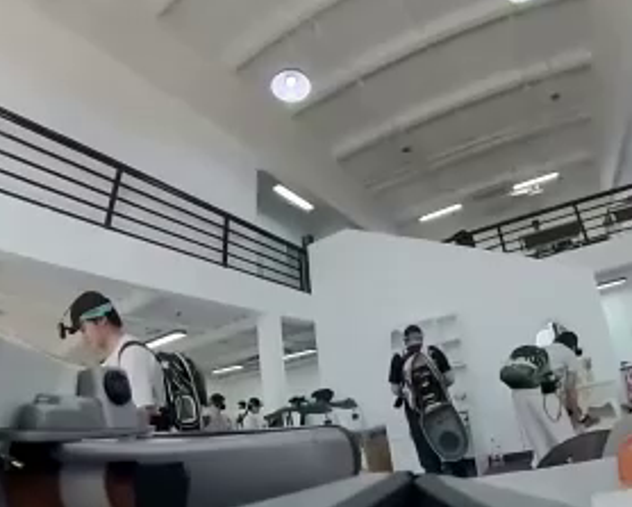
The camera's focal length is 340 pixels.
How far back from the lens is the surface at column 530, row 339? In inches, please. 126 in.
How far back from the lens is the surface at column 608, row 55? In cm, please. 398 cm.
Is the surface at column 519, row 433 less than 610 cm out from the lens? Yes.
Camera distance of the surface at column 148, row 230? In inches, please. 154 in.
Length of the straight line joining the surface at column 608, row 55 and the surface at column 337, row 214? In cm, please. 605 cm.
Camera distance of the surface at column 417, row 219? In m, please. 8.87 m.
